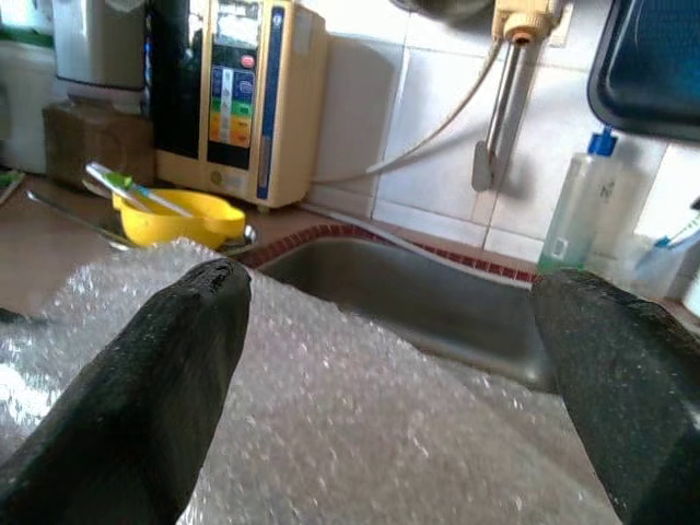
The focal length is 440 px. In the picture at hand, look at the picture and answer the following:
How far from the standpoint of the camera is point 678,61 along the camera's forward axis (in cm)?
52.2

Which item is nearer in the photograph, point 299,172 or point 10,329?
point 10,329

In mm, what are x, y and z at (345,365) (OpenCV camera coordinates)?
(-1, 70, 281)

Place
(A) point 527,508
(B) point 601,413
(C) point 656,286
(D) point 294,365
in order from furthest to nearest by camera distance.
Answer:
1. (C) point 656,286
2. (D) point 294,365
3. (A) point 527,508
4. (B) point 601,413

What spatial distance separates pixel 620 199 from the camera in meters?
0.62

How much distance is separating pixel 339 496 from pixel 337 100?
645 millimetres

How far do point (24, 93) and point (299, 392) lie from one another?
633 mm

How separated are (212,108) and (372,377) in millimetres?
499

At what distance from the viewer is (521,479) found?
21.5 centimetres

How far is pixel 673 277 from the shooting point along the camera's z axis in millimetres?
565

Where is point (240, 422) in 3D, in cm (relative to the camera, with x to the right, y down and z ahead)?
(-5.8, 9.1, 24.0)

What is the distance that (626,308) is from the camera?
0.07 m

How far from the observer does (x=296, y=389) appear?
0.27m

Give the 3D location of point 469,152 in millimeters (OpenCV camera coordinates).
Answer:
(192, -163, 679)

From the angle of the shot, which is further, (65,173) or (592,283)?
(65,173)

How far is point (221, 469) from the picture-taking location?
216 mm

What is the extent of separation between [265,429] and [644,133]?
0.62 m

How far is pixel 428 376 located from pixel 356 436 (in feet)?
0.20

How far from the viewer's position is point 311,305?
0.34m

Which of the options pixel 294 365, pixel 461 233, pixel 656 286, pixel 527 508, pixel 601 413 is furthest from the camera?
pixel 461 233

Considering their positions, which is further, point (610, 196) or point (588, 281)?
point (610, 196)

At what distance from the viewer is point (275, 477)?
0.705ft

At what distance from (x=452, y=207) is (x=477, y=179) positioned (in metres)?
0.10
